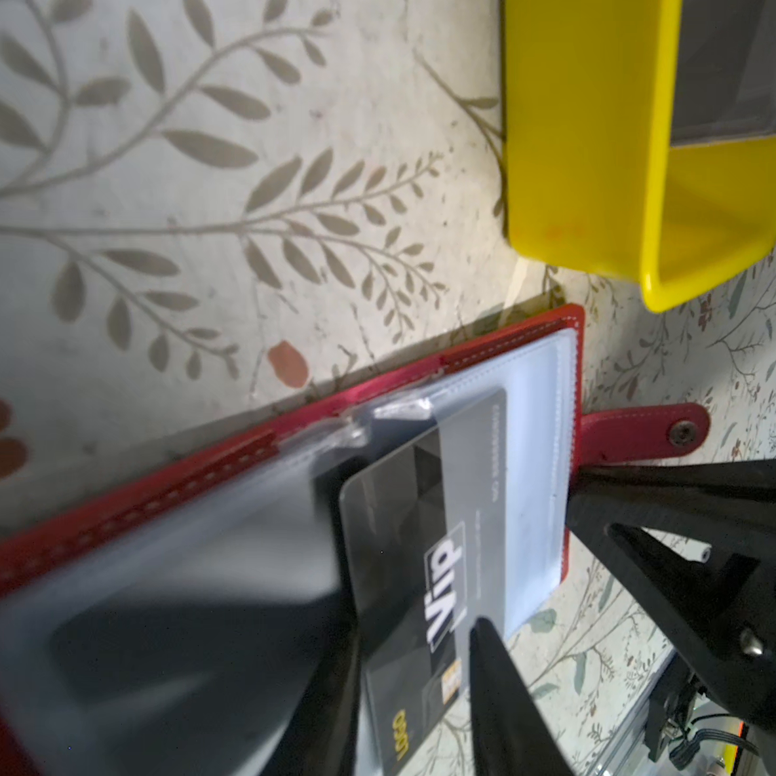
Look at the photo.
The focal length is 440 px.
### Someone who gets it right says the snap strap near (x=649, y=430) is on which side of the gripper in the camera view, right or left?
right

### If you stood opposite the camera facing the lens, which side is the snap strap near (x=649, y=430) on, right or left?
left

